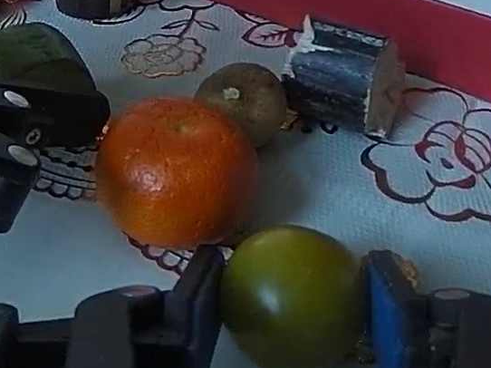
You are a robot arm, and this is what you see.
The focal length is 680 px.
**If the photo is trimmed a little at a time from the top, which of the orange at (177,173) or the round yellow-green fruit at (293,284) gets cut off first? Format: JSON**
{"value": "the orange"}

**Asked to hand over the right-hand one of the two as seen in the picture, which would you give, the round yellow-green fruit at (293,284) or the orange at (177,173)? Format: JSON**
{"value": "the round yellow-green fruit"}

**If a waterline drawn on the image rose steadily from its bottom edge, which of the round yellow-green fruit at (293,284) or the orange at (177,173) would it reach last? Format: JSON**
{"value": "the orange"}

**Camera's view: is leftward or rightward the way to push the orange at (177,173) so it ends up touching the round yellow-green fruit at (293,284)? Format: JSON**
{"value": "rightward"}

